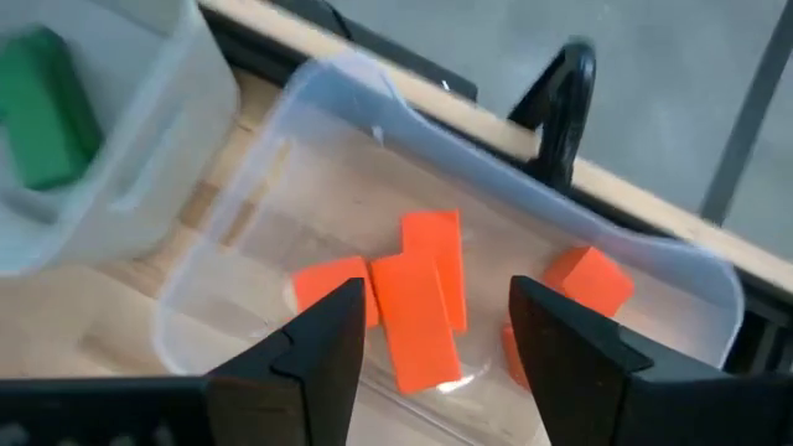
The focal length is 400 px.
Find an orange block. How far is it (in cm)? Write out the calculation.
Position in the image: (425, 361)
Edges: (399, 255), (431, 386)
Span in pixels = √((431 − 399)² + (386 − 255)²) = 135 px
Real span ≈ 5.9 cm
Distance = focal length × real span / span in pixels = 400 × 5.9 / 135 = 17.5 cm
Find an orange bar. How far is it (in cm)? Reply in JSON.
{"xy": [317, 279], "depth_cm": 16.4}
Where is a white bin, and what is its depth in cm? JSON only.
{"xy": [78, 224], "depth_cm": 15.2}
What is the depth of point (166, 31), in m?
0.24
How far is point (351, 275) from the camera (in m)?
0.17
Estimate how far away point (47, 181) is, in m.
0.20
